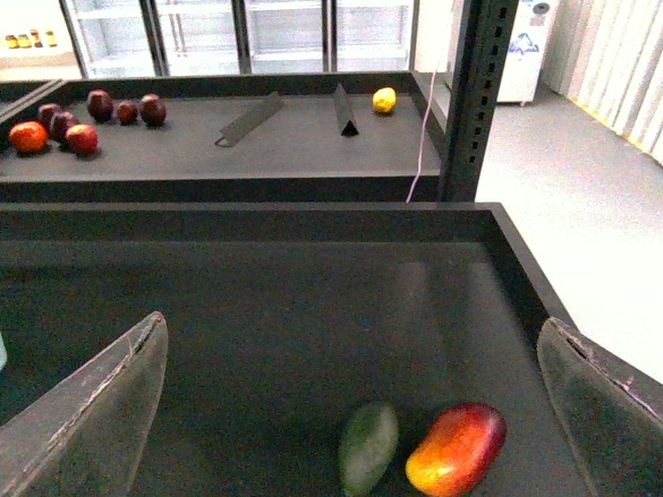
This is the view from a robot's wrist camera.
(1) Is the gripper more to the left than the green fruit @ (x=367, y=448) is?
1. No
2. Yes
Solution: 2
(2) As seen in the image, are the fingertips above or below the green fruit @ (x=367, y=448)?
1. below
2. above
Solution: 2
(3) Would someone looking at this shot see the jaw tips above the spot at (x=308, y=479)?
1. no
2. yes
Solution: 2
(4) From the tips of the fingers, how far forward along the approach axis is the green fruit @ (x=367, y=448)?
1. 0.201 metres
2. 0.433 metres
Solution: 1
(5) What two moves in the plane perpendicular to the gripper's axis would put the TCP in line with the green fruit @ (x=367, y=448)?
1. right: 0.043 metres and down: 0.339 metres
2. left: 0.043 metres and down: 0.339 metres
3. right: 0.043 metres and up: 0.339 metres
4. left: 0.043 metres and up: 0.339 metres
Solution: 1
